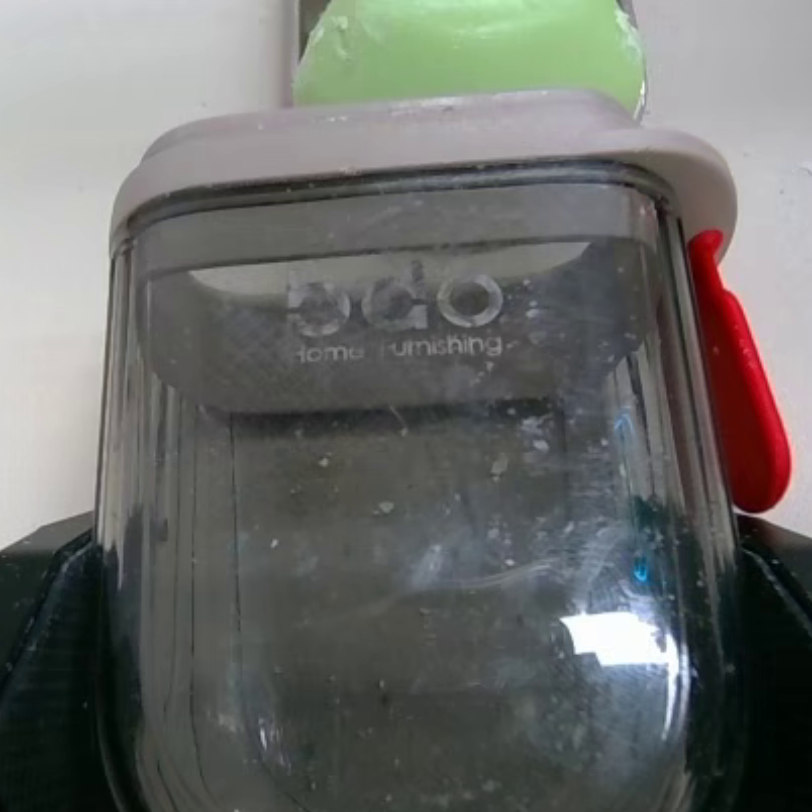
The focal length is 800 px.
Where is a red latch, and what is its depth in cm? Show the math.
Location: (742, 394)
Endpoints: (701, 233), (770, 507)
Span in the image = √((770 - 701)² + (507 - 233)²) = 283 px
Actual span ≈ 3.2 cm
Depth = focal length × actual span / span in the image = 800 × 3.2 / 283 = 9.0 cm
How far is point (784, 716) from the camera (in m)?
0.072
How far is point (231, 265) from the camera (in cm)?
8.5
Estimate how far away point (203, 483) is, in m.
0.078
